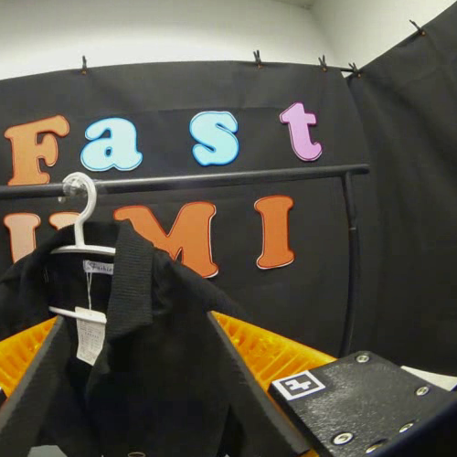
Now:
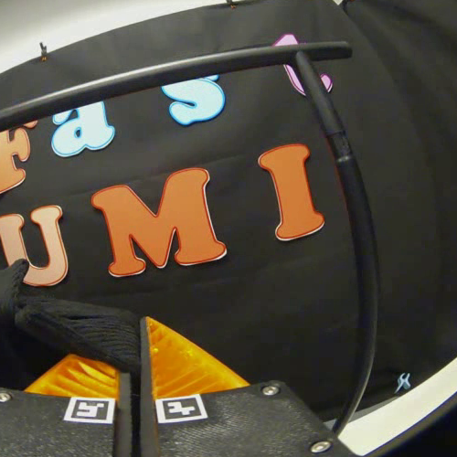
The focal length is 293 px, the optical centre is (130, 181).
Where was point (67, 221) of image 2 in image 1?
[87, 228]
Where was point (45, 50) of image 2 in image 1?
[85, 64]
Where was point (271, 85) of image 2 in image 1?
[275, 143]
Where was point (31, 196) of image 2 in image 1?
[51, 199]
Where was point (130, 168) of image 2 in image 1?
[150, 192]
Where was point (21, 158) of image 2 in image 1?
[47, 163]
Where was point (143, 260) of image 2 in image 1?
hidden
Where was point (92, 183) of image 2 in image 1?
[114, 199]
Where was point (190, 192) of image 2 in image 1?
[198, 221]
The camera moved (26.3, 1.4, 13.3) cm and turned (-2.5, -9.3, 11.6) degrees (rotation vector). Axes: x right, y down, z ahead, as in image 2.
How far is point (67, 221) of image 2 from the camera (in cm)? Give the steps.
Same point in image 1: (87, 228)
Lens distortion: too large to triangulate
Depth: about 96.7 cm
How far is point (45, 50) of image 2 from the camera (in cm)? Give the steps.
Same point in image 1: (85, 64)
Lens distortion: too large to triangulate
Depth: about 124.9 cm
